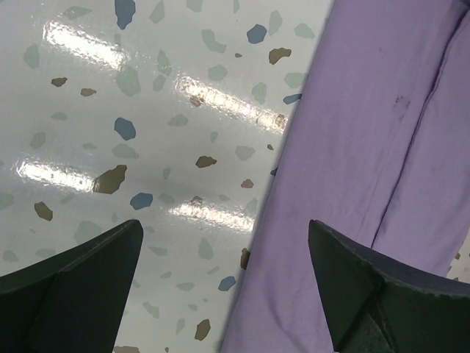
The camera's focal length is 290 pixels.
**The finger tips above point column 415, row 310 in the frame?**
yes

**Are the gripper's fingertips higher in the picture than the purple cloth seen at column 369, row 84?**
no

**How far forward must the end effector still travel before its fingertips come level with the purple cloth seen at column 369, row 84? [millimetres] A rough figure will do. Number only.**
139

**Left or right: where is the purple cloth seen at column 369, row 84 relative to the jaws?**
right

